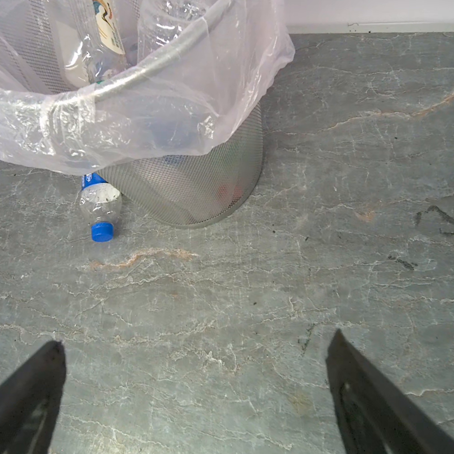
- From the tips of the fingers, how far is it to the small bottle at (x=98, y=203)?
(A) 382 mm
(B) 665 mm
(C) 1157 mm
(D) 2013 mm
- (A)
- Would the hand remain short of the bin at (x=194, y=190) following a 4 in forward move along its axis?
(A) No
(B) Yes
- (B)
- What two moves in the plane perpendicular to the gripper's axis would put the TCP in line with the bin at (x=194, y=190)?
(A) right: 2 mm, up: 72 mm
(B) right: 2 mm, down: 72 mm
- (B)
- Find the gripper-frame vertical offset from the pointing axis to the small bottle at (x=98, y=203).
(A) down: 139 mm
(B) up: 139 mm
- (A)
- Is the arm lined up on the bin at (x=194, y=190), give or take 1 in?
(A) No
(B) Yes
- (A)
